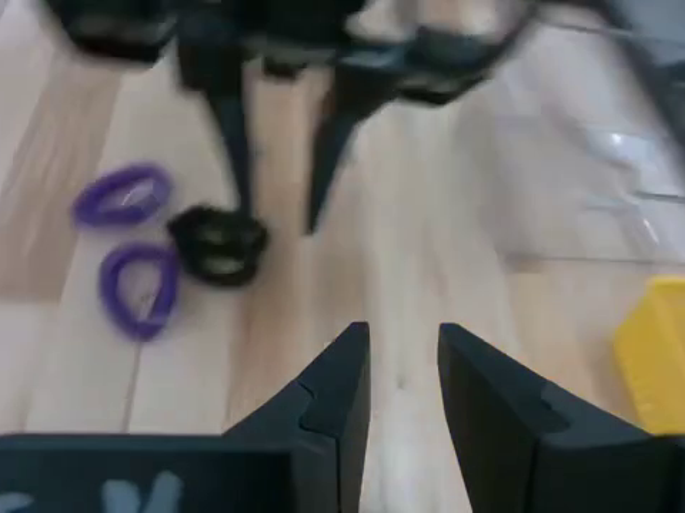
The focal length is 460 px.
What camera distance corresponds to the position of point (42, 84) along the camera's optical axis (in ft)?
1.040

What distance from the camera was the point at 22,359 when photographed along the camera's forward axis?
8.93 inches

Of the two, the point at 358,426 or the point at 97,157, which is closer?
the point at 358,426

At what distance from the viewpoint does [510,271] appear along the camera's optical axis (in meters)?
0.310

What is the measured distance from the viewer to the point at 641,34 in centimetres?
49.6

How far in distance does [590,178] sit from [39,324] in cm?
39.6

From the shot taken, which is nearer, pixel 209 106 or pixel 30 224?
pixel 209 106

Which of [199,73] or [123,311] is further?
[123,311]

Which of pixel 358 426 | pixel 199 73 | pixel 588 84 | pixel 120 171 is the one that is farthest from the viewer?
pixel 588 84

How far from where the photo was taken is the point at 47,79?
320 mm

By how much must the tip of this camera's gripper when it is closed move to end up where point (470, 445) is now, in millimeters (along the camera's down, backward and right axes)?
(15, 26, 8)

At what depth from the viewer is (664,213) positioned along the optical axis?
0.371 metres

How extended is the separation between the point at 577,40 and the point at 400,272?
382mm

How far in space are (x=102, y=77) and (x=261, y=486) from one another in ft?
1.198

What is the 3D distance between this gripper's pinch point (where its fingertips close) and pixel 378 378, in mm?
154

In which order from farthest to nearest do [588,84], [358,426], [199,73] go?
[588,84] > [199,73] > [358,426]

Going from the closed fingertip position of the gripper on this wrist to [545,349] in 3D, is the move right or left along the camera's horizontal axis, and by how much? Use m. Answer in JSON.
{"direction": "right", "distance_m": 0.112}

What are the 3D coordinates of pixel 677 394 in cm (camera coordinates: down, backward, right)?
(7.3, -23.6, 17.7)

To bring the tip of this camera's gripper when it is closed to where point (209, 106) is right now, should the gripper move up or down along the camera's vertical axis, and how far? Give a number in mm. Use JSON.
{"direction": "up", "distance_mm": 80}

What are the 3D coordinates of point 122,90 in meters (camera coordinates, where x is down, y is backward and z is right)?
(-0.116, -0.328, -0.153)

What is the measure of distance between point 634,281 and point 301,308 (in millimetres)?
243

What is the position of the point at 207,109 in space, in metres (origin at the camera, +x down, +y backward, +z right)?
(-0.061, -0.192, -0.055)

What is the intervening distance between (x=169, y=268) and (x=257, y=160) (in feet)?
0.333

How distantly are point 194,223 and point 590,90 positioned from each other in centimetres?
39.9

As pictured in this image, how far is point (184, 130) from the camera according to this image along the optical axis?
320mm

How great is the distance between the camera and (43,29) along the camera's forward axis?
0.344 metres

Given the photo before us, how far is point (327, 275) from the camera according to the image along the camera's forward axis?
28.2cm
